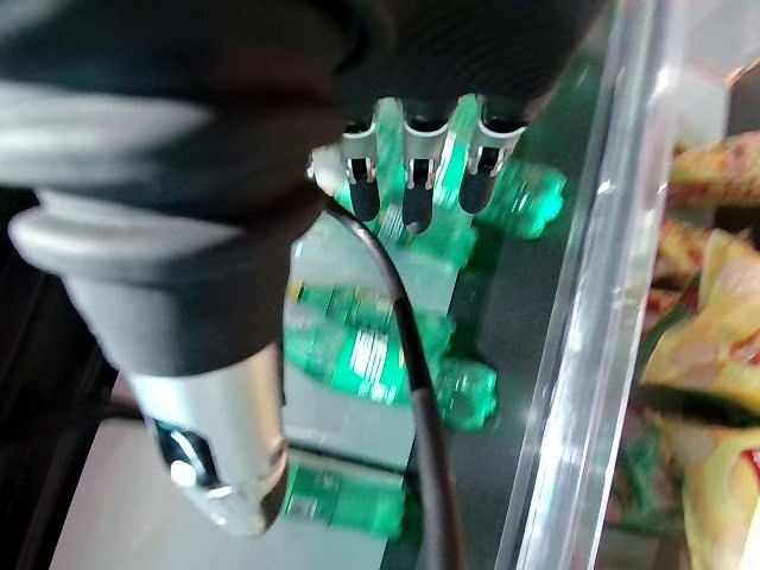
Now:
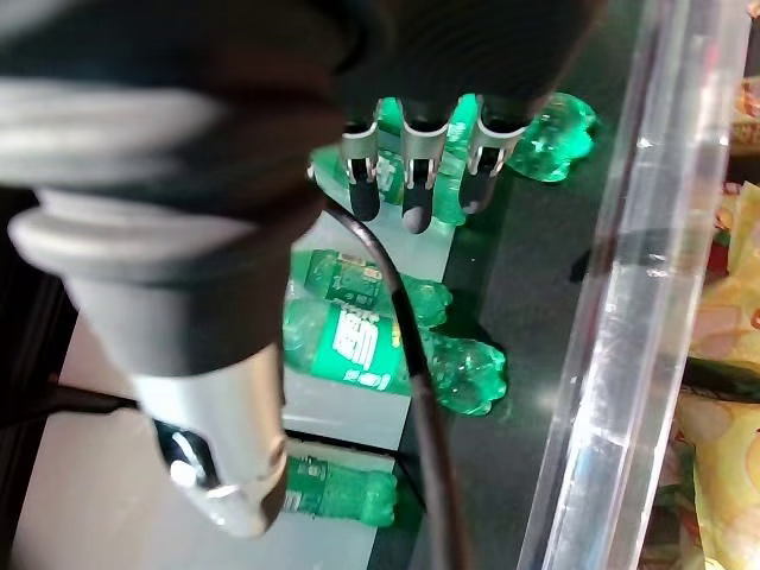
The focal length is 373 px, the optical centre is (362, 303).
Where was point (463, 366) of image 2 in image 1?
[460, 383]
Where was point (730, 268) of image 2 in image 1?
[702, 305]
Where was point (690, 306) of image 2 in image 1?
[636, 330]
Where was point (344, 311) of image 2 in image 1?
[360, 333]
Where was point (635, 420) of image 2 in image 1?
[593, 427]
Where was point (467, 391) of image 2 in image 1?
[463, 407]
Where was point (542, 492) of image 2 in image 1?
[519, 489]
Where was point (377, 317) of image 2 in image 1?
[386, 337]
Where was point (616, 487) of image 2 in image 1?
[578, 482]
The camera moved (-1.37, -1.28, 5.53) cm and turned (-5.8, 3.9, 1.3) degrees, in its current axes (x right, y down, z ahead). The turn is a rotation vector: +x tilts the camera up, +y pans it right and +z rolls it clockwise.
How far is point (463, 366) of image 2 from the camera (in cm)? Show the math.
In image 1: (460, 383)
Lens distortion: small
Without the rotation = (460, 383) rotated by (5.8, -3.9, -1.3) degrees = (433, 341)
Shift in x = 433 - 463 = -30 px
Pixels from centre = 433 - 362 = 71 px
Depth = (focal length * move right - pixels from centre * move ahead) / shift = (373 * (-1.37) - 71 * 5.53) / (-30) = (-511.01 - 392.63) / (-30) = -903.64 / (-30) = 30.1 cm
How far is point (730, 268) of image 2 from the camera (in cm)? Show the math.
In image 1: (702, 305)
Lens distortion: small
Without the rotation = (702, 305) rotated by (5.8, -3.9, -1.3) degrees = (659, 261)
Shift in x = 659 - 730 = -71 px
Pixels from centre = 659 - 362 = 297 px
Depth = (focal length * move right - pixels from centre * move ahead) / shift = (373 * (-1.37) - 297 * 5.53) / (-71) = (-511.01 - 1642.41) / (-71) = -2153.42 / (-71) = 30.3 cm
